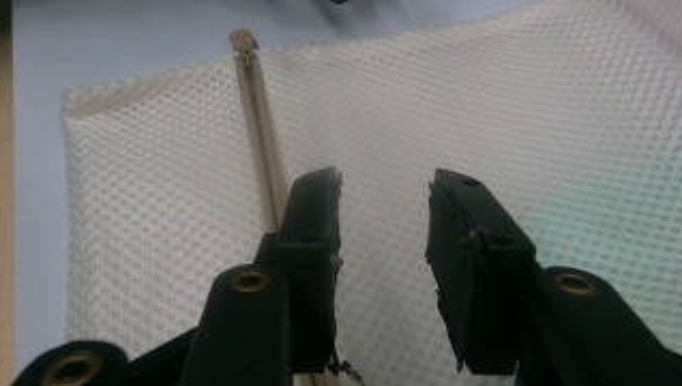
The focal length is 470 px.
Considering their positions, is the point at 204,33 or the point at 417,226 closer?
the point at 417,226

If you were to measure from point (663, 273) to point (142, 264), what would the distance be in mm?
175

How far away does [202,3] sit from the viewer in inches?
8.98

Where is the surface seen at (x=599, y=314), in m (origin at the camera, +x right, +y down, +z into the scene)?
(0.035, 0.017, 0.064)

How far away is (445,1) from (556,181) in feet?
0.38

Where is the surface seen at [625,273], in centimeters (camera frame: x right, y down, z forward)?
(9.7, 2.7, 15.9)

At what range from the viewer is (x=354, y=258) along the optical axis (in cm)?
16.4

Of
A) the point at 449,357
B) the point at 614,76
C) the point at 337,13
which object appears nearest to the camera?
the point at 449,357

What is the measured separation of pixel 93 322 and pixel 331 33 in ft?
0.52

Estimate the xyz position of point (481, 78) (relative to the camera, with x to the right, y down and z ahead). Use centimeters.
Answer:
(6.2, -5.1, 20.6)

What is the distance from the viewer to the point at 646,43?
20.1 centimetres

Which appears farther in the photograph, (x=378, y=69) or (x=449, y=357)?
(x=378, y=69)

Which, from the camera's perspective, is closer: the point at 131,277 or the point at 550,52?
the point at 131,277

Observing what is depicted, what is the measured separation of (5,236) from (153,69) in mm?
90

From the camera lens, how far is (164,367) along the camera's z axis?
0.209 ft

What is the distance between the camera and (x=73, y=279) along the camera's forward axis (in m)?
0.16

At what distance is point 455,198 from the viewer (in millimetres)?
91

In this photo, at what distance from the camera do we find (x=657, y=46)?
0.654ft

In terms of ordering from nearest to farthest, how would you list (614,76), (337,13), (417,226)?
(417,226), (614,76), (337,13)

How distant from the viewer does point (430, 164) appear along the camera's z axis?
0.18m

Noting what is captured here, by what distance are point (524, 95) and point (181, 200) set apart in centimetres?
14.8

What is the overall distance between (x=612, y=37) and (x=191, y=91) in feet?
0.61

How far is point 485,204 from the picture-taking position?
0.09 meters
